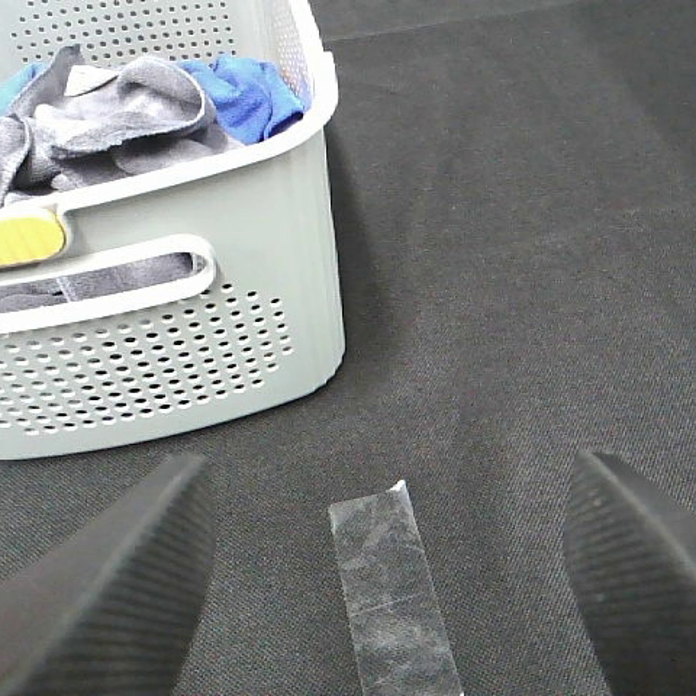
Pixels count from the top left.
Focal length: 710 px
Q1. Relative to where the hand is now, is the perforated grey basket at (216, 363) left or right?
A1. left

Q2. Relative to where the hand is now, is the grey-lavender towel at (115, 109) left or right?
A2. left

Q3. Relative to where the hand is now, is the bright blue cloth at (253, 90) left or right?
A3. left

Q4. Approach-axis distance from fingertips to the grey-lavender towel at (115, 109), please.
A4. ~384 millimetres

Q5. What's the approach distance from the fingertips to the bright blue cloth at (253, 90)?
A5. ~429 millimetres

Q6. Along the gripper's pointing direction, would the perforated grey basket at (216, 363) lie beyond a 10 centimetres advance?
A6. yes

